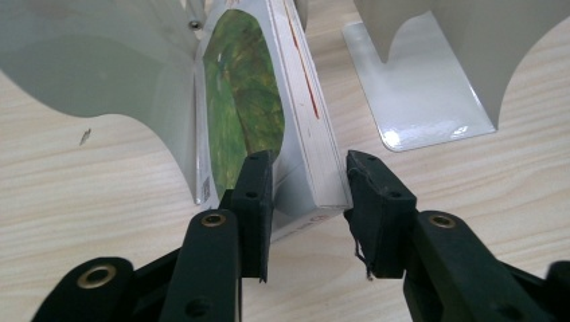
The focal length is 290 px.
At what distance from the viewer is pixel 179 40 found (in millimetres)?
237

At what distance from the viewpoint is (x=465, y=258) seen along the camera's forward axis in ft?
0.192

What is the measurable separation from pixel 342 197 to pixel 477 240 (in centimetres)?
4.0

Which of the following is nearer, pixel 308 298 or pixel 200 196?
pixel 308 298

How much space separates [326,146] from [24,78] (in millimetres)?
103

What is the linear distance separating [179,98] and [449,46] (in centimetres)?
23.2

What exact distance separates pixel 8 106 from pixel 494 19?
40.4 cm

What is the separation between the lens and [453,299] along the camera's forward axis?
5.2 cm

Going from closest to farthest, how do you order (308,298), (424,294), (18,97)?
(424,294) → (308,298) → (18,97)

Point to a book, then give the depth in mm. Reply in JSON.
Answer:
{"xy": [269, 126], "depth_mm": 127}

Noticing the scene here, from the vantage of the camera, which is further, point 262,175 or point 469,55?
point 469,55

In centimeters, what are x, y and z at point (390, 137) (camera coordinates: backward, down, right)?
(-22.3, -1.8, 8.1)

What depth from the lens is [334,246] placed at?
19.6 cm

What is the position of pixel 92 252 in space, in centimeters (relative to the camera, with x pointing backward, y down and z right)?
(-20.6, 6.6, -13.8)

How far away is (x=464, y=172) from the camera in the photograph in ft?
0.685

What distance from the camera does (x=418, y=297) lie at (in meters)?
0.070

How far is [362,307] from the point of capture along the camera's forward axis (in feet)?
0.591

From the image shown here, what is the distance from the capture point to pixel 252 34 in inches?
6.32
